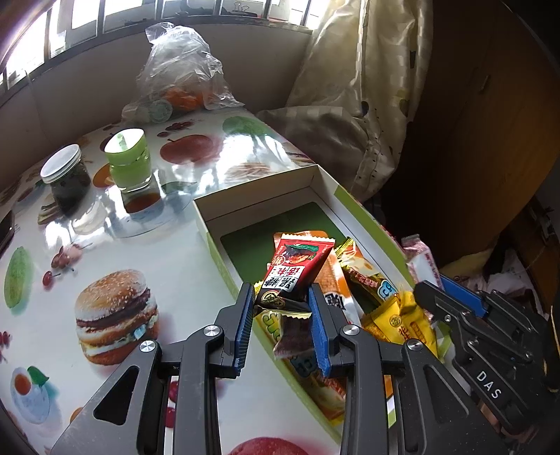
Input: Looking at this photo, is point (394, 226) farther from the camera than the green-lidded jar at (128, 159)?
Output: Yes.
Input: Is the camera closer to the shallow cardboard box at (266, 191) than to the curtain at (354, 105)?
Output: Yes.
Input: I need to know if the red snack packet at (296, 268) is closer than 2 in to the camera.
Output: No.
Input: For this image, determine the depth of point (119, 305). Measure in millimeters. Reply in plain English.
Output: Point (119, 305) lies at roughly 143 mm from the camera.
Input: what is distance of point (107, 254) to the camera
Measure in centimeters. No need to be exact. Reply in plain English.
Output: In this image, the depth of point (107, 254) is roughly 17 cm.
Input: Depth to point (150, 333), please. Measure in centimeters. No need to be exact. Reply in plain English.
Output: The camera sees point (150, 333) at a depth of 14 cm.
